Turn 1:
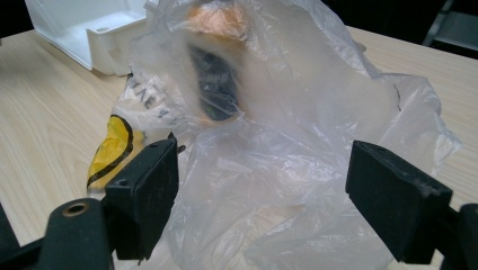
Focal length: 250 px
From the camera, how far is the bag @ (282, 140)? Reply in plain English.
The photo places the bag @ (282, 140) at a depth of 24.7 cm.
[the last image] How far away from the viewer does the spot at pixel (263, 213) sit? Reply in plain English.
From where the picture was taken, the spot at pixel (263, 213) is about 21.6 cm away.
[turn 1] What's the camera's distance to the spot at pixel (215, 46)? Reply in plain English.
The distance from the camera to the spot at pixel (215, 46) is 20.5 cm.
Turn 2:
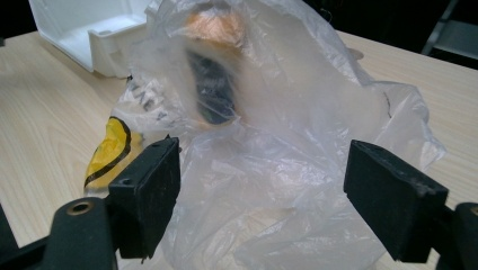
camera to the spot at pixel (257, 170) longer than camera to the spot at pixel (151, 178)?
yes
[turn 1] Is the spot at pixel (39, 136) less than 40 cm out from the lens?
yes
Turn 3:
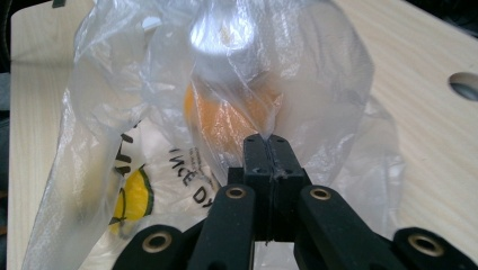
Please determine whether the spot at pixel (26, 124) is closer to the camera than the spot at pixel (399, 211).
no
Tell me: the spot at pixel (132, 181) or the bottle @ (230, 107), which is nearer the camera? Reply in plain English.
From the camera's viewpoint, the closer of the spot at pixel (132, 181) and the bottle @ (230, 107) is the bottle @ (230, 107).
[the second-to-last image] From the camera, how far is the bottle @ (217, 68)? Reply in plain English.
The z-distance from the camera to the bottle @ (217, 68) is 22.5 cm.
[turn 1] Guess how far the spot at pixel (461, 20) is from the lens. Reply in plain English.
The spot at pixel (461, 20) has a depth from the camera of 133.3 cm.
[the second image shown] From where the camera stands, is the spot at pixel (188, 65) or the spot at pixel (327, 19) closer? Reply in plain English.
Of the spot at pixel (188, 65) and the spot at pixel (327, 19), nearest the camera position is the spot at pixel (188, 65).
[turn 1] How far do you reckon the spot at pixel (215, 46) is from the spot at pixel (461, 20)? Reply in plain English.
The vector from the spot at pixel (215, 46) to the spot at pixel (461, 20) has a length of 176.0 cm.
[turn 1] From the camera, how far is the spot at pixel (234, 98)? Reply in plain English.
The camera's distance to the spot at pixel (234, 98) comes out to 24.6 cm.
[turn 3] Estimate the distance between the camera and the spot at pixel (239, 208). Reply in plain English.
The camera sees the spot at pixel (239, 208) at a depth of 6.3 cm.
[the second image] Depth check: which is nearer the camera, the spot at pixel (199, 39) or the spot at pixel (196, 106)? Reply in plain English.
When the spot at pixel (199, 39) and the spot at pixel (196, 106) are compared by distance to the camera, the closer is the spot at pixel (199, 39).
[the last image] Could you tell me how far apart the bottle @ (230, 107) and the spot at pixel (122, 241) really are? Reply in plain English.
A straight line from the bottle @ (230, 107) to the spot at pixel (122, 241) would be 15.6 cm long.
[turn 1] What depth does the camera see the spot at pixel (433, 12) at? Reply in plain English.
Looking through the camera, the spot at pixel (433, 12) is about 136.8 cm away.
